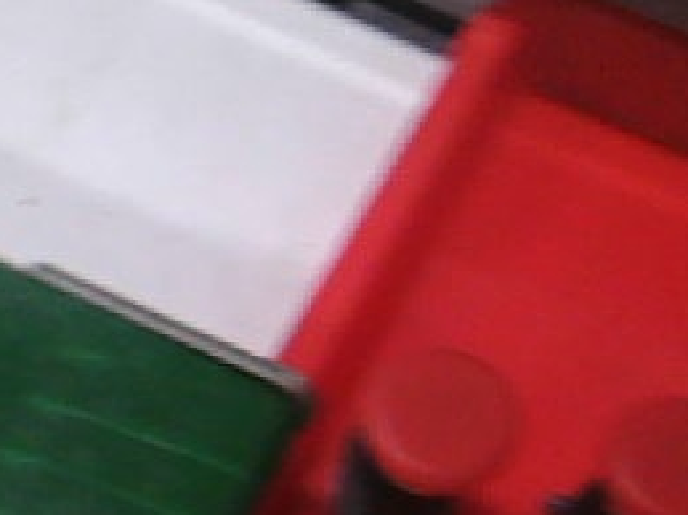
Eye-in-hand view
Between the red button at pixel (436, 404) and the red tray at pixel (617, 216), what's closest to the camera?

the red button

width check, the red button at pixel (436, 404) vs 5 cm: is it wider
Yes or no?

no

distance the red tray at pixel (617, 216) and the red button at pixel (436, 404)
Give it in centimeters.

~16 cm

